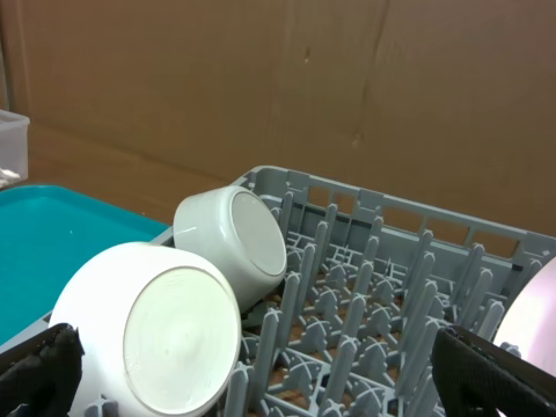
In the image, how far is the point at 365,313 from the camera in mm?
396

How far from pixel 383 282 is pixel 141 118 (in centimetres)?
57.6

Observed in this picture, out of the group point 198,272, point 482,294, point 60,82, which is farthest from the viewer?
point 60,82

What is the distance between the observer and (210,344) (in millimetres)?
221

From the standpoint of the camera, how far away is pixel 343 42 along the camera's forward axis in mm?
557

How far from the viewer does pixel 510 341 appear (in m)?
0.307

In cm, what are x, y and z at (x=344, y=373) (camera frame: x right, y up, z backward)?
(4.3, -10.8, -24.8)

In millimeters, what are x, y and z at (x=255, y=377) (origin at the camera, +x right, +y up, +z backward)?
(-17, -124, -275)

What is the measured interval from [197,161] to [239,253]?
46.8 centimetres

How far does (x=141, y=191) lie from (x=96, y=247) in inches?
7.36

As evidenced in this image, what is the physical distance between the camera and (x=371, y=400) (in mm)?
284

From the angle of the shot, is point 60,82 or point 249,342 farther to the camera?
point 60,82

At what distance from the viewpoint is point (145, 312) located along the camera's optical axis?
0.640 feet

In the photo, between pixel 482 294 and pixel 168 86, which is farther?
pixel 168 86

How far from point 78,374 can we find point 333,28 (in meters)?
0.572

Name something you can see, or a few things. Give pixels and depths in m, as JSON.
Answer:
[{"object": "bowls", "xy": [150, 330], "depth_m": 0.194}]

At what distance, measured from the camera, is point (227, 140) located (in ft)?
2.254

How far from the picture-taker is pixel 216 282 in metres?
0.238
